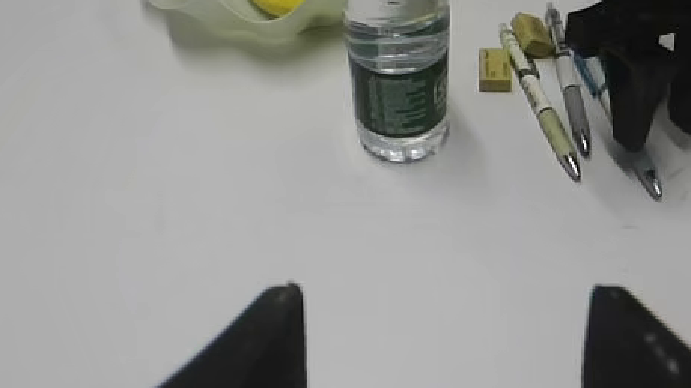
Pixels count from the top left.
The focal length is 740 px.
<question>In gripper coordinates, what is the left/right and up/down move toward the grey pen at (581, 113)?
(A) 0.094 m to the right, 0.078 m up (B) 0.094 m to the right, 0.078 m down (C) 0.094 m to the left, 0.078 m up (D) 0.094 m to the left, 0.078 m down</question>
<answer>B</answer>
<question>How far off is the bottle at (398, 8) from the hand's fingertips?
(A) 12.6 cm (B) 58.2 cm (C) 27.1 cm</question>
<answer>C</answer>
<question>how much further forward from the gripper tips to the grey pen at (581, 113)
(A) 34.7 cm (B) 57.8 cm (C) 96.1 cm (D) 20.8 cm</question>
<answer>A</answer>
